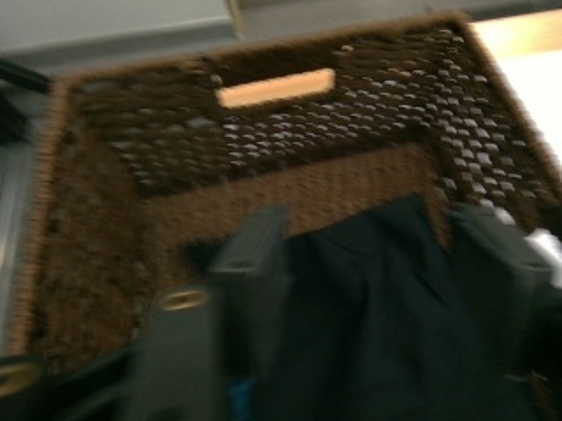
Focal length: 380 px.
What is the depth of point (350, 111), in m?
0.307
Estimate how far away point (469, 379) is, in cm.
24.3
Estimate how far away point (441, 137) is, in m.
0.307
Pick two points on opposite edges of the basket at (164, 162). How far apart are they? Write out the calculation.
True size ~ 26.2 cm
Edges: (30, 219), (550, 156)
Size in the image = sqrt((550 - 30)**2 + (219 - 156)**2) = 524 px
